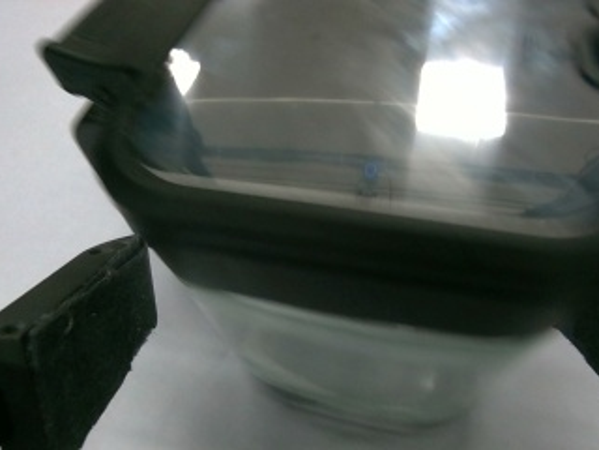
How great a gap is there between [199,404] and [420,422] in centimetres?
6.3

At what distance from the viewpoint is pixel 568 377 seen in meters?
0.111

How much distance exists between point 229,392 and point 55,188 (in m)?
0.122

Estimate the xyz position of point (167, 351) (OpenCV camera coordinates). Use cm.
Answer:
(-4.1, 4.0, 13.0)

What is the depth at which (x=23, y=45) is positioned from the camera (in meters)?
0.258

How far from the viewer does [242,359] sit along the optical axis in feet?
0.404

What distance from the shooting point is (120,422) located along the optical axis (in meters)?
0.119

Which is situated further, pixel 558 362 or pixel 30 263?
pixel 30 263

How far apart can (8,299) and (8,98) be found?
0.435ft

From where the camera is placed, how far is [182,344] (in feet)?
0.431

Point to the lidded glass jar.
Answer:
[382, 272]

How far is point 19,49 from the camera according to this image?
0.256 meters

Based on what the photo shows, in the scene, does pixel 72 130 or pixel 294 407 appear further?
pixel 72 130

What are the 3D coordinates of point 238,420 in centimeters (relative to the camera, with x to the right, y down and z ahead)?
(-1.7, 5.5, 11.6)

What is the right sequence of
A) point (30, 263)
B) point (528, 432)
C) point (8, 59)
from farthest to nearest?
point (8, 59) → point (30, 263) → point (528, 432)

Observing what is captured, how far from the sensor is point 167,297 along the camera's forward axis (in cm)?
14.2

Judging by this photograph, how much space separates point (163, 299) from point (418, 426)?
0.090 meters

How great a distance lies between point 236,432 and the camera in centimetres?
11.4
